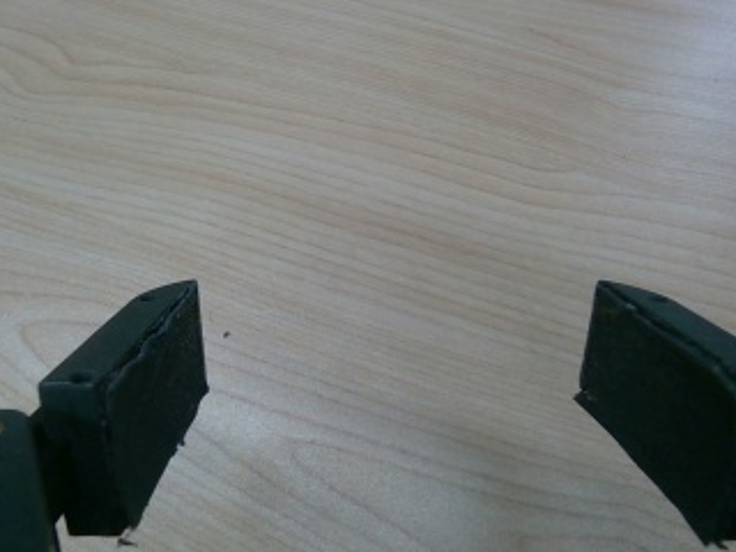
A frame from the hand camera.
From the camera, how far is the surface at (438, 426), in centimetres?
13.0 centimetres.

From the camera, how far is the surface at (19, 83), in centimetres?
21.3 centimetres.

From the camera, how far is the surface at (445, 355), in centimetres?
14.2 centimetres.

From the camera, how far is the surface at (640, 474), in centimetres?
12.5 centimetres.

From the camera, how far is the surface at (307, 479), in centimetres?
12.2 centimetres.

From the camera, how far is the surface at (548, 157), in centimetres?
19.1 centimetres.

